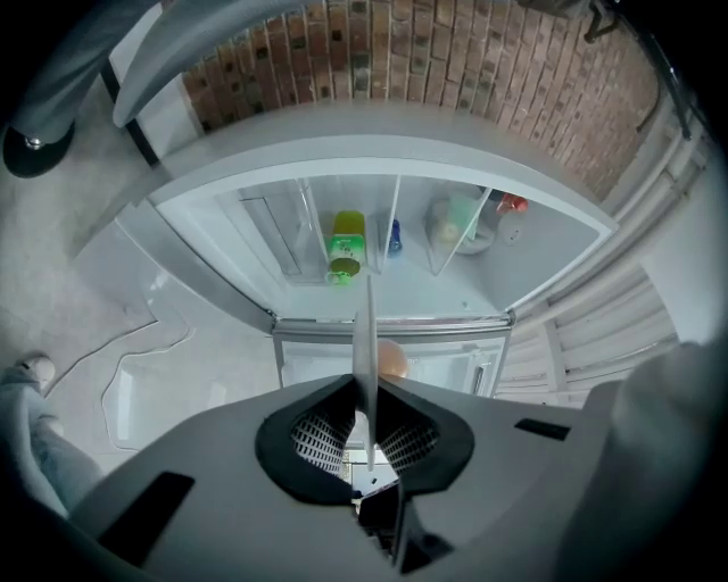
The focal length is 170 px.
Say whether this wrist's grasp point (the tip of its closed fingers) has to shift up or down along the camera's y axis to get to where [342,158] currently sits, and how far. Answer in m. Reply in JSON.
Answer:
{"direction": "up", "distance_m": 0.172}

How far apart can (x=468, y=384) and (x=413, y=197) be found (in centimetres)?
70.7

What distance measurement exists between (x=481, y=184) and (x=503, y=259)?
0.485 metres

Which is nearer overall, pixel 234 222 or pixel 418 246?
pixel 234 222

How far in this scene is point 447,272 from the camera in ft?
1.931

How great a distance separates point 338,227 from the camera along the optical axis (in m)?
0.554

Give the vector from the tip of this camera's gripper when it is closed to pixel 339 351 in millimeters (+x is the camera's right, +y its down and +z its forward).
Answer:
(-74, 124, 375)

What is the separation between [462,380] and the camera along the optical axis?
0.493m

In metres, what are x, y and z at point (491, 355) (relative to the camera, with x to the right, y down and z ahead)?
(0.445, 0.219, 0.486)

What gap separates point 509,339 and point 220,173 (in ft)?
2.687

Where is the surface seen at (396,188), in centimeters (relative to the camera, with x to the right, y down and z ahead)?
(6.8, -20.6, 30.6)

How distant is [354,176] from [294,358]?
64.4cm

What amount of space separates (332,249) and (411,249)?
1.004 feet

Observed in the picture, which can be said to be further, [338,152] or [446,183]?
[446,183]

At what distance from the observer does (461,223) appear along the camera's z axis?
1.342 feet

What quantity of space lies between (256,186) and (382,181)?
1.467ft

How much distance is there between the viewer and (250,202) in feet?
0.961

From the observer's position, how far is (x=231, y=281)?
0.331m

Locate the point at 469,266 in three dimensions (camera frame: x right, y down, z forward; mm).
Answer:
(415, -98, 598)

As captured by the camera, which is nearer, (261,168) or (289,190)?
(261,168)

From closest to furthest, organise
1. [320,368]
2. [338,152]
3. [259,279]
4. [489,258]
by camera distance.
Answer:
[338,152] → [259,279] → [320,368] → [489,258]

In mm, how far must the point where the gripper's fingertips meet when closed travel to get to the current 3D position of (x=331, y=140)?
185

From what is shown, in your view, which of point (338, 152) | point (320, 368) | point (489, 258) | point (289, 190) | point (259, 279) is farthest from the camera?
point (489, 258)

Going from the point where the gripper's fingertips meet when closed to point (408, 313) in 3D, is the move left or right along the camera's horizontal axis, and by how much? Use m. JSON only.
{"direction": "right", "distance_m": 0.140}

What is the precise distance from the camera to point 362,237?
0.546 m

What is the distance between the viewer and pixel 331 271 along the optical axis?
1.641ft

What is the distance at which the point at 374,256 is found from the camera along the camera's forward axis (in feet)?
2.009
